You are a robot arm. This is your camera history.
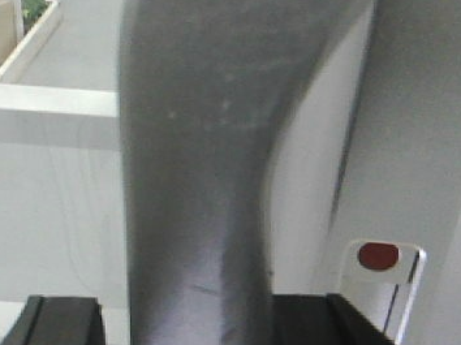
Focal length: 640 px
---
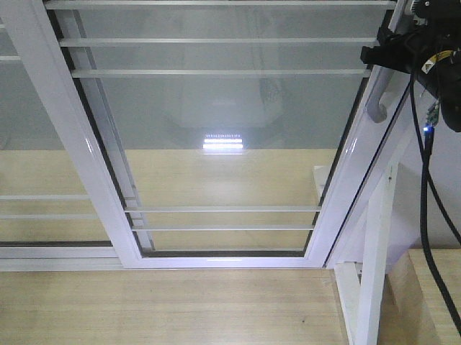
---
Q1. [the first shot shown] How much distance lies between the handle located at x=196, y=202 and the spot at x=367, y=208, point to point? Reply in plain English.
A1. Going straight from the handle located at x=196, y=202 to the spot at x=367, y=208 covers 16.2 cm.

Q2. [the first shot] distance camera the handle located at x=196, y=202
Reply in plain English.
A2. The handle located at x=196, y=202 sits 7.5 cm from the camera.

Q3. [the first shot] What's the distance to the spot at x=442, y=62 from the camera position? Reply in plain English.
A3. From where the picture was taken, the spot at x=442, y=62 is about 20.1 cm away.

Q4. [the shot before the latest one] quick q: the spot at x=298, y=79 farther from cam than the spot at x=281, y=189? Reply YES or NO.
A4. NO

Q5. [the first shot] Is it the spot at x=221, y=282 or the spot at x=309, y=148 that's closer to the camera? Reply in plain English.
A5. From the camera's viewpoint, the closer of the spot at x=221, y=282 and the spot at x=309, y=148 is the spot at x=221, y=282.

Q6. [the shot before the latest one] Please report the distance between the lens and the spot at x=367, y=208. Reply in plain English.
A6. Measured from the camera, the spot at x=367, y=208 is 22.8 cm away.

